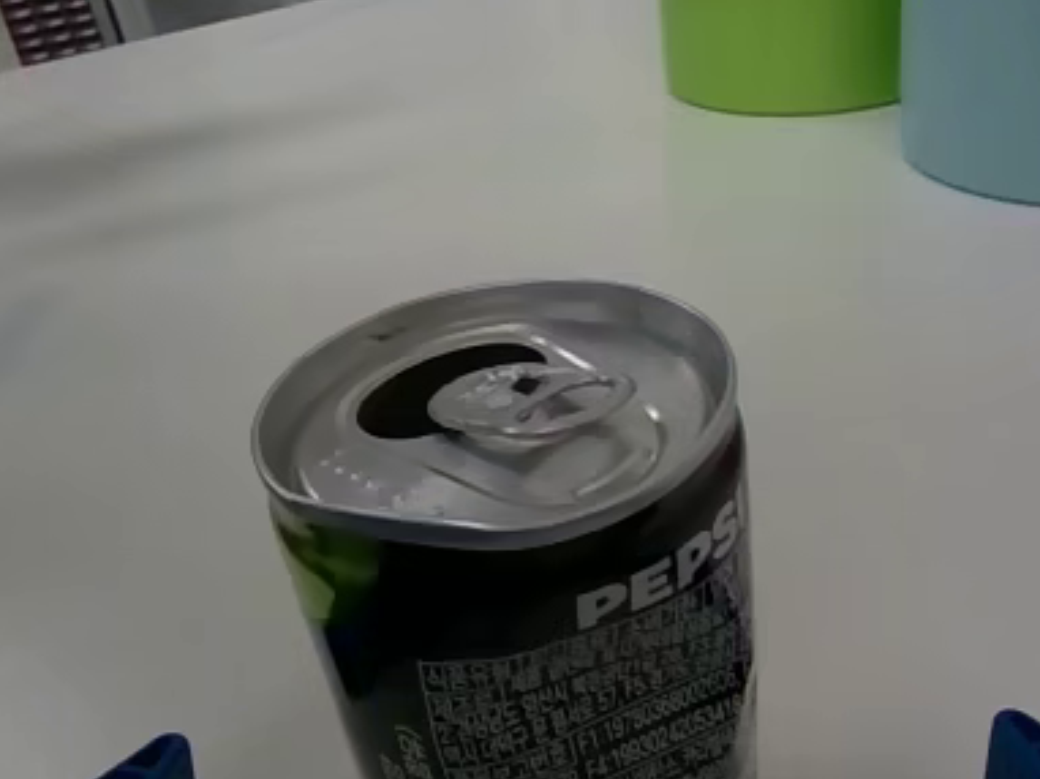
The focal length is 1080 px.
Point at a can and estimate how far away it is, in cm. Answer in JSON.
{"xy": [526, 581], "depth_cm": 9.9}
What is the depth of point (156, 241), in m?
0.47
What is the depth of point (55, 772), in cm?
21.4
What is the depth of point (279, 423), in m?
0.12
